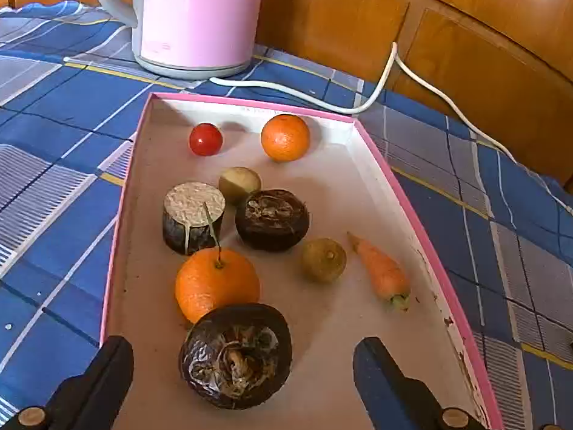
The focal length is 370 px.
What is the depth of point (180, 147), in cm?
28.5
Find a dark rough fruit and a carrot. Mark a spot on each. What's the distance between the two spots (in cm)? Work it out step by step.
Dark rough fruit: pixel (236, 355), depth ≈ 14.2 cm
Carrot: pixel (391, 284), depth ≈ 20.8 cm
Difference in the image plane ≈ 9.3 cm
Depth difference = 20.8 - 14.2 = 6.6 cm
Straight-line distance = √(difference in the image plane² + depth difference²) = √(9.3² + 6.6²) = 11.4 cm
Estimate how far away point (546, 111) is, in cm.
41.1
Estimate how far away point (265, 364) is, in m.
0.147
